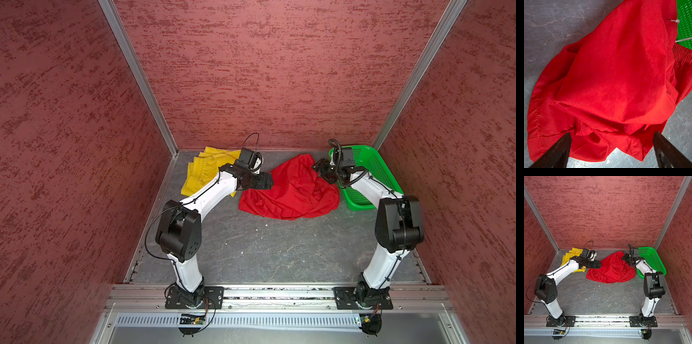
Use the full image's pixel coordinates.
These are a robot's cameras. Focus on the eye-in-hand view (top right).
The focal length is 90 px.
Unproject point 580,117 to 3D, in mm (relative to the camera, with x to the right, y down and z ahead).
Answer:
(-50, 56, 175)

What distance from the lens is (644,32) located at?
168 mm

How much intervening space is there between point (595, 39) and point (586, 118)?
0.440 feet

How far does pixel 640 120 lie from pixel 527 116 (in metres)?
0.21

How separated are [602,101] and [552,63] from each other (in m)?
0.14

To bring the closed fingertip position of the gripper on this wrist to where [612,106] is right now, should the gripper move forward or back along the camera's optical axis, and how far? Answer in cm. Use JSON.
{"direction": "forward", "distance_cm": 6.3}

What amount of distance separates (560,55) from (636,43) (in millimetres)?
167

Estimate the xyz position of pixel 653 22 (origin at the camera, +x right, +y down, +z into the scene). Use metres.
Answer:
(0.085, -0.108, 0.173)

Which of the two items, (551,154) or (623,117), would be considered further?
(623,117)

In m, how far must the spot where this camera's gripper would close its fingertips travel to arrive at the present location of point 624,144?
0.13

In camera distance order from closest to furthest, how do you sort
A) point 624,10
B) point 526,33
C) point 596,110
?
point 596,110 < point 624,10 < point 526,33

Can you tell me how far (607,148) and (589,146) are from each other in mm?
43

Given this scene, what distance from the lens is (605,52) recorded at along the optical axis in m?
0.17

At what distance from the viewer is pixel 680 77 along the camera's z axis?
258 mm

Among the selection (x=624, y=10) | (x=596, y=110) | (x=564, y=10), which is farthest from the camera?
(x=564, y=10)

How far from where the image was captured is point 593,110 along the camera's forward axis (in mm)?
156

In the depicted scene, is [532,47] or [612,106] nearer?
[612,106]

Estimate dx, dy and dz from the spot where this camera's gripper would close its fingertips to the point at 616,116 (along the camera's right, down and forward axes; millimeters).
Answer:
(11, 0, 65)

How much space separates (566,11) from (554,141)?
277 mm

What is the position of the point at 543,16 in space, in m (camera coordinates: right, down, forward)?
(-0.145, -0.143, 0.219)

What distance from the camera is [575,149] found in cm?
19.9

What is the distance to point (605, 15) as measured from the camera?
10.64 inches

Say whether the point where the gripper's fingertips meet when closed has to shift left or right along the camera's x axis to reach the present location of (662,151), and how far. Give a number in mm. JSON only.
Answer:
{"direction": "right", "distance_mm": 41}

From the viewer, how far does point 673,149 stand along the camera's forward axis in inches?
2.65

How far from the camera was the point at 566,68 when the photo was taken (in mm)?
217

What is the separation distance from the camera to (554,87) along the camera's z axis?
0.20 m

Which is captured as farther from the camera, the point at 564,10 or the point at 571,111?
the point at 564,10
